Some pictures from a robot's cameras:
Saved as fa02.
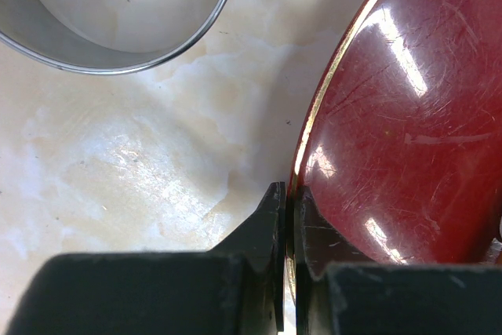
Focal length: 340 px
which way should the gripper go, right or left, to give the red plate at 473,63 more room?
Left
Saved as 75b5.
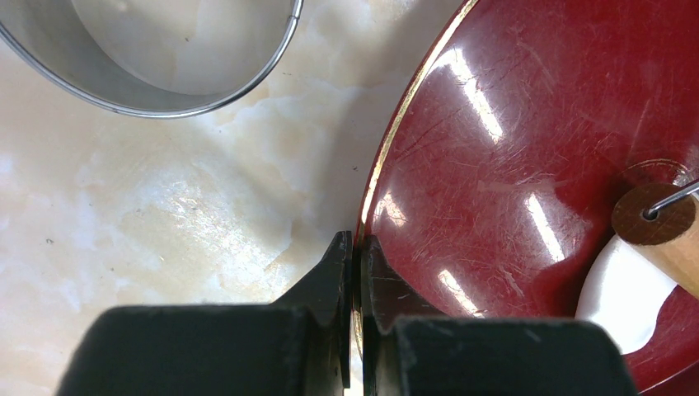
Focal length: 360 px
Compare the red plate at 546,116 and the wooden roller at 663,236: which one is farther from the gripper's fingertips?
The wooden roller
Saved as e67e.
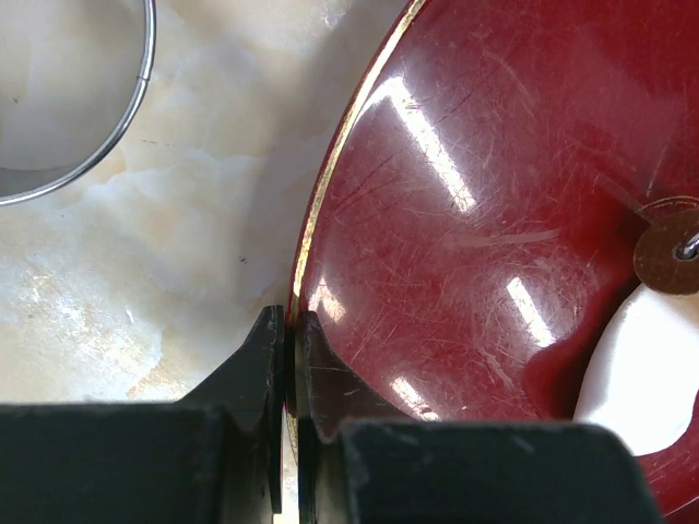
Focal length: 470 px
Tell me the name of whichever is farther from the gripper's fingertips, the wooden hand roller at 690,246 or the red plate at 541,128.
The wooden hand roller
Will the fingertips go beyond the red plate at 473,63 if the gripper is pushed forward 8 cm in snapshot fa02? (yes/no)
Yes
